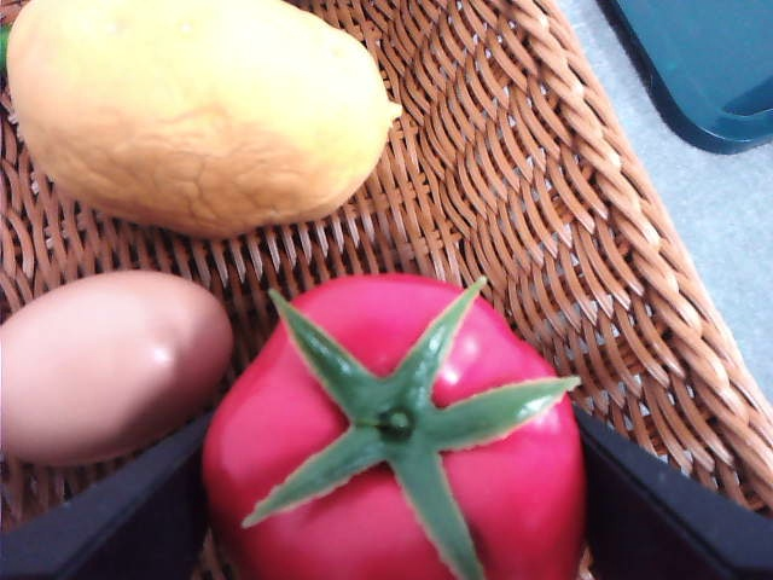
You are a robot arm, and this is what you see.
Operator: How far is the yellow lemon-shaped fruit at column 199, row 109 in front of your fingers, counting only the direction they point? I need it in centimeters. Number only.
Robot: 2.6
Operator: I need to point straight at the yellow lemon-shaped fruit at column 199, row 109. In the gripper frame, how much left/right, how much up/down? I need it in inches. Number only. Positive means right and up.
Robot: (-1.8, 2.6)
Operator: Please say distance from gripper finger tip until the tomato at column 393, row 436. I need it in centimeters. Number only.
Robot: 3.9
